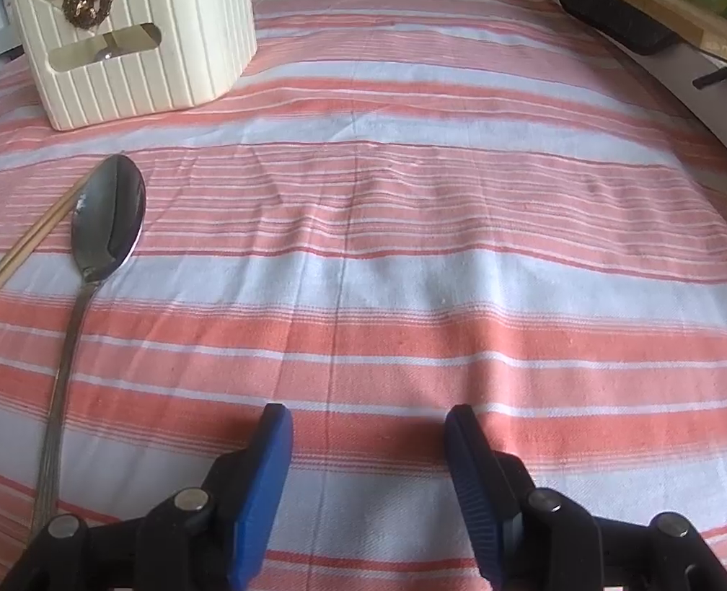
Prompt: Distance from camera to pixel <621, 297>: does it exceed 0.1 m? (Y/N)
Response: Y

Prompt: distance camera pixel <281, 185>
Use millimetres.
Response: ~198 mm

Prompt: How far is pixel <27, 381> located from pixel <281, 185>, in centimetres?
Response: ~14 cm

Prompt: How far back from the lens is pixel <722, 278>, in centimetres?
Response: ~16 cm

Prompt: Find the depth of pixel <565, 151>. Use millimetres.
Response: ~216 mm

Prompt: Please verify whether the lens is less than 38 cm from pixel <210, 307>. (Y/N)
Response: Y

